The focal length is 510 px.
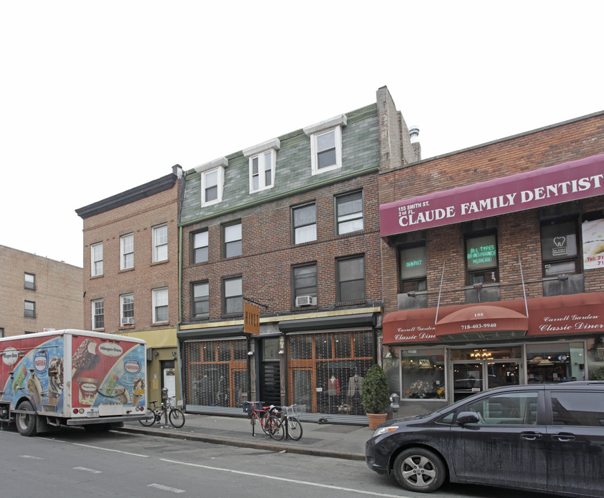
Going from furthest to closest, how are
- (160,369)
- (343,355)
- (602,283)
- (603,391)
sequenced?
(160,369) → (343,355) → (602,283) → (603,391)

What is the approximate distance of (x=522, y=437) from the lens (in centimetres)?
702

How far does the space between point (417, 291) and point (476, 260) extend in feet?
6.27

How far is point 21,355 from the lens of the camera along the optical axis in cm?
1484

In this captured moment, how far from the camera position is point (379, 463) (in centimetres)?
800

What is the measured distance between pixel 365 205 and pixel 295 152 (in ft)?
13.0

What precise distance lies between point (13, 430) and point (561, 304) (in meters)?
15.9

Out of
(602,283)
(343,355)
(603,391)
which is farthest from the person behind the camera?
(343,355)

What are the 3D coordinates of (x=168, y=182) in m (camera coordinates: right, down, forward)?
(-5.82, -2.91, 22.42)

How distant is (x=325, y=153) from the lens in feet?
59.8

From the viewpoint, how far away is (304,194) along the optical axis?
59.9 ft

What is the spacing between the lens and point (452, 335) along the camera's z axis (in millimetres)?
13188

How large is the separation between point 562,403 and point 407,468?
2435 mm

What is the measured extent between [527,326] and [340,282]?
6.26 m

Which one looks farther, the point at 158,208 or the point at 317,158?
the point at 158,208

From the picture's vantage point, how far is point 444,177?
15039mm

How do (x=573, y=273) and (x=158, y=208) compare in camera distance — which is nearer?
(x=573, y=273)

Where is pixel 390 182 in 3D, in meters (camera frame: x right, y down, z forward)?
(2.77, -2.09, 16.09)

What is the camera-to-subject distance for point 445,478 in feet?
24.7

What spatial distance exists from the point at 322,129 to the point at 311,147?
29.5 inches

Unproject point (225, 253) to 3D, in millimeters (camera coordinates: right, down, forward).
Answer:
(-3032, 179, 20484)

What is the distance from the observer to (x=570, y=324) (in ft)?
39.6

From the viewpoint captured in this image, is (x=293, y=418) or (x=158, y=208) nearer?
(x=293, y=418)
